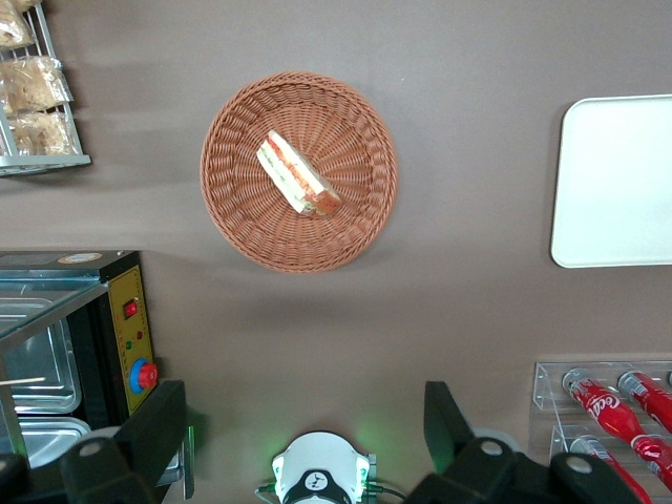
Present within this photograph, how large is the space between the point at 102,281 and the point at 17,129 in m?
0.247

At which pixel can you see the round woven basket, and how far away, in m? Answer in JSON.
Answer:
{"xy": [235, 201], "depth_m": 0.648}

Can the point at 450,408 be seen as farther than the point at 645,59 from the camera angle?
No

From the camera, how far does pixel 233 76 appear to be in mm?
617

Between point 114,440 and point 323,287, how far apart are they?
23.32 inches

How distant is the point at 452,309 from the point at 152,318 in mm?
531

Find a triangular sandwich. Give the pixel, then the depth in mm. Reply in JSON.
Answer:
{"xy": [298, 172], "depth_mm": 550}

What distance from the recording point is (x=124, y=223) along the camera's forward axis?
2.240ft

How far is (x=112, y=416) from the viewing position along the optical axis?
0.629 meters

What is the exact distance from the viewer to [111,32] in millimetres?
605

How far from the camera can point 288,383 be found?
0.755 metres

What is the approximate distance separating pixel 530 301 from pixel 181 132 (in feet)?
2.110

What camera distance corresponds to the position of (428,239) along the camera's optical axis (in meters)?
0.675

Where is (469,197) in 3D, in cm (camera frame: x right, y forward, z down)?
(21.1, 65.5, -9.6)

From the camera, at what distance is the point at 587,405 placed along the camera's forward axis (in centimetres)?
68.2

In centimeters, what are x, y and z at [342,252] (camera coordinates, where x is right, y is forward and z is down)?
(0.6, 63.8, -0.8)

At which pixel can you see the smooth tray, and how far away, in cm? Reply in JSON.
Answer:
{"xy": [621, 183], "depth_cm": 63.9}

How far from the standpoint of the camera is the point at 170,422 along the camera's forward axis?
0.440ft

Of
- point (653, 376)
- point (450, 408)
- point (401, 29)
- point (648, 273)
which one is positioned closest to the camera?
point (450, 408)
